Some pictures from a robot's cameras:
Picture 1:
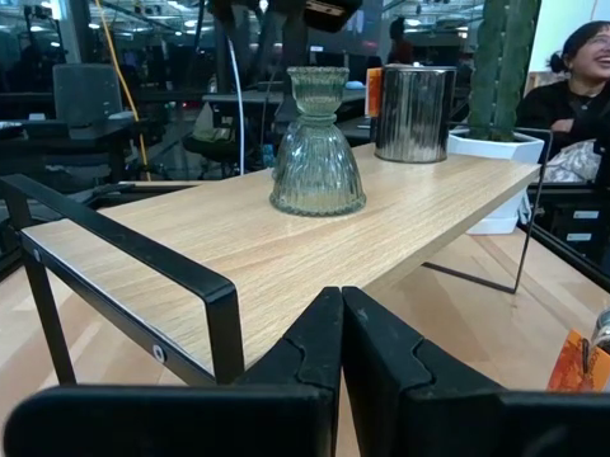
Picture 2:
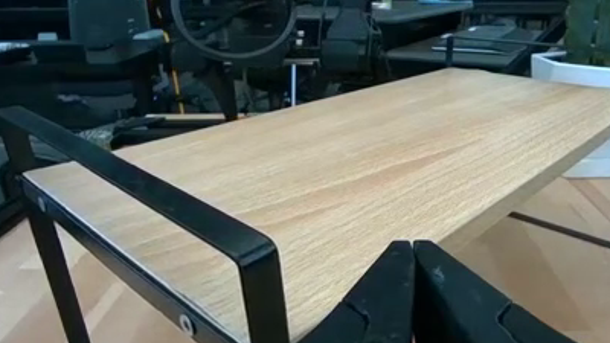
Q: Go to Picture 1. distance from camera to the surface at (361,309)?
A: about 3.5 inches
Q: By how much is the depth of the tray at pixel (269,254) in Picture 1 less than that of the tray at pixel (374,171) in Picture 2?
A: 1.2 inches
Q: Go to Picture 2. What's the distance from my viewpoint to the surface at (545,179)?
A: about 9.1 inches
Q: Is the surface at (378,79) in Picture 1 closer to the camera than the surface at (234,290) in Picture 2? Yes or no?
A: no
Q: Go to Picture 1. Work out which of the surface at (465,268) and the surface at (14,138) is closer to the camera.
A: the surface at (465,268)
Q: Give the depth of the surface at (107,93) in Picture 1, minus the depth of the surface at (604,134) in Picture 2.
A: 60.6 inches
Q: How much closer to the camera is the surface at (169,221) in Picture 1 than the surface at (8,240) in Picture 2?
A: 10.0 inches
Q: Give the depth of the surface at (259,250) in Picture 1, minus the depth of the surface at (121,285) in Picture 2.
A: -8.2 inches
